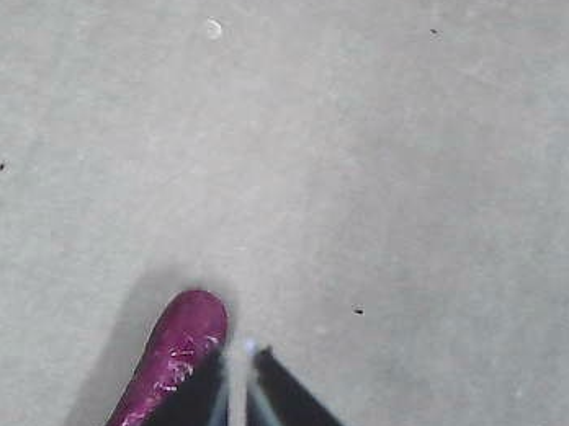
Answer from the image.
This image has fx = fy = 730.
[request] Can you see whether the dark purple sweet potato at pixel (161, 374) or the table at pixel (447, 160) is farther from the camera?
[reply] The table.
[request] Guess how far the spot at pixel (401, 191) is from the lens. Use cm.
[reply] ~54.2 cm.
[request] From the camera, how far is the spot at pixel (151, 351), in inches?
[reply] ~16.4 in.
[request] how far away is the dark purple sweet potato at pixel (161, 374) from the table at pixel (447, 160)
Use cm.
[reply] ~27.9 cm.
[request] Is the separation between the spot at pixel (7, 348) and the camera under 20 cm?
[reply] No.
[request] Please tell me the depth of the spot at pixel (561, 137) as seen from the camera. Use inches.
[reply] ~23.7 in.
